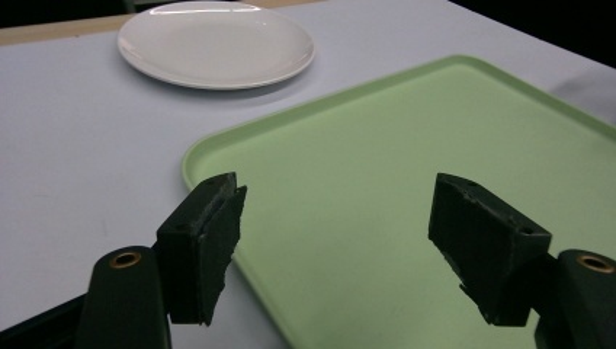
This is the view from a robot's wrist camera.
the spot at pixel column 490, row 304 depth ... 76 mm
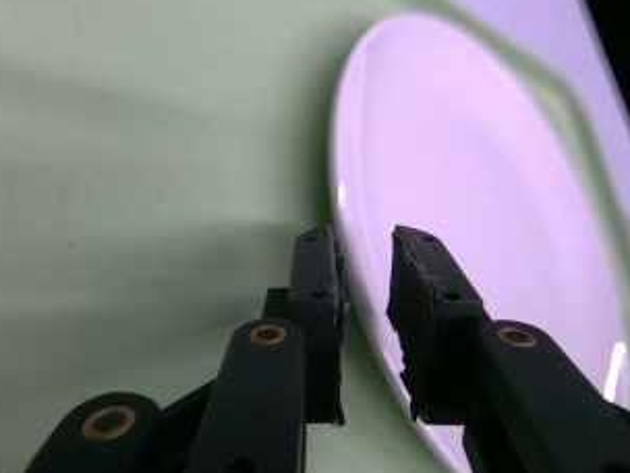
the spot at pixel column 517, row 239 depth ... 223 mm
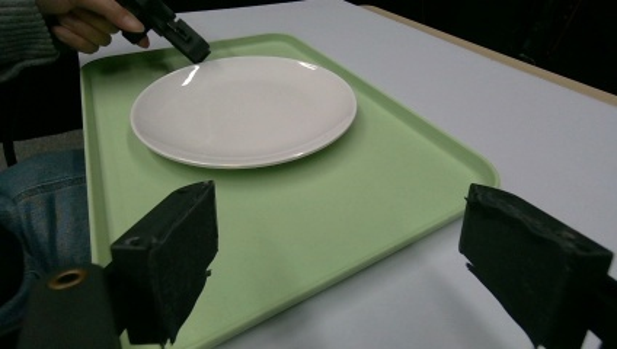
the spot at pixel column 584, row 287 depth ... 64 mm
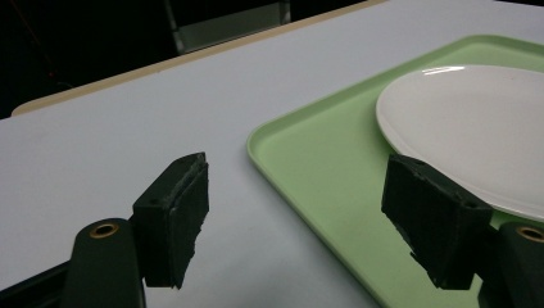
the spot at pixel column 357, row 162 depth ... 227 mm
